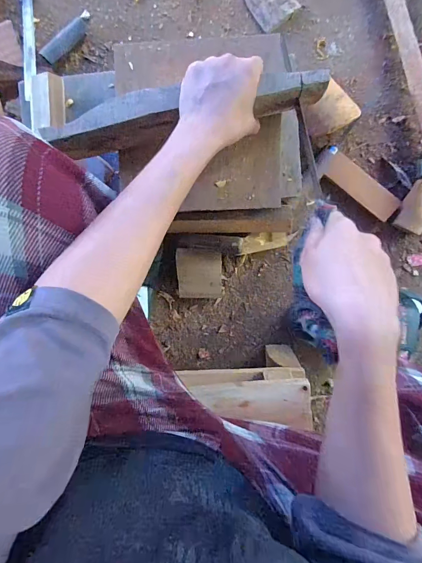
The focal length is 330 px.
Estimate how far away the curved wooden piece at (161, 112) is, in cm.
37.8
